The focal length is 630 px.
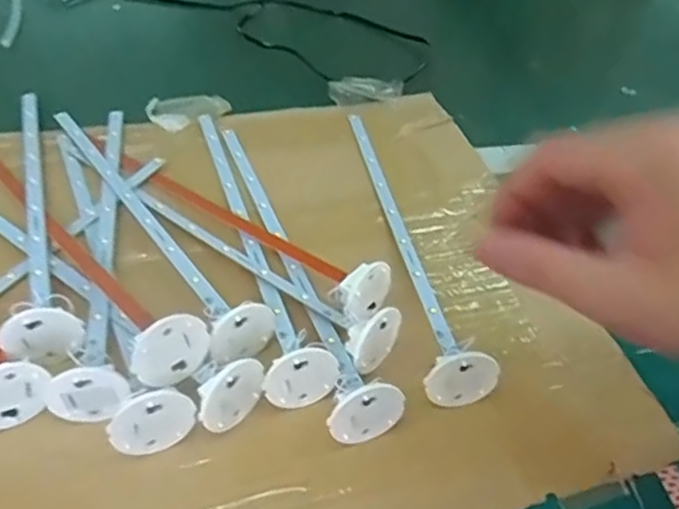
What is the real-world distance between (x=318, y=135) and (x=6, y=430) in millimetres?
312

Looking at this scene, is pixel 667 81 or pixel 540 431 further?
pixel 667 81

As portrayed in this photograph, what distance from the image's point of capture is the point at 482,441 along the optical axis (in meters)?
0.327

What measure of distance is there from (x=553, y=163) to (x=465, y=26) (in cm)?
63.8

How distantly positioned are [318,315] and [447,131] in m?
0.241

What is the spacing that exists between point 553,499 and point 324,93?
1.312 ft

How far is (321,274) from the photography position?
380 mm

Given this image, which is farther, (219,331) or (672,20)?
(672,20)

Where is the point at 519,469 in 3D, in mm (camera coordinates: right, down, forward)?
(95, 113, 324)

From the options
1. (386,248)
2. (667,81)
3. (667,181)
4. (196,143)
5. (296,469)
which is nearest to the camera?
(667,181)

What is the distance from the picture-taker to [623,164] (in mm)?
217

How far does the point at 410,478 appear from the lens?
317 millimetres

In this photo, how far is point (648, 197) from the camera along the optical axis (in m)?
0.213

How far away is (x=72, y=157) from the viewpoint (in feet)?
1.541

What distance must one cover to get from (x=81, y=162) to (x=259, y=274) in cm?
18.1

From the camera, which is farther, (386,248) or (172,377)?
(386,248)

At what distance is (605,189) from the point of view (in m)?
0.223

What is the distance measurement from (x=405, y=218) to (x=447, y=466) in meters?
0.177

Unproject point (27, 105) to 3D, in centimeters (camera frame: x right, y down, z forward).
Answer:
(-25.0, -12.0, 51.7)

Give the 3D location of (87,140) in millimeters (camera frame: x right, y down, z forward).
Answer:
(-190, -86, 485)

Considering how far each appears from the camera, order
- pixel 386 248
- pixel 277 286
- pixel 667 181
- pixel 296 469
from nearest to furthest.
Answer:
pixel 667 181, pixel 296 469, pixel 277 286, pixel 386 248

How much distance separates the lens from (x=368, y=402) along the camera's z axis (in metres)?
0.295

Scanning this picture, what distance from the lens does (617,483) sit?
0.991 ft
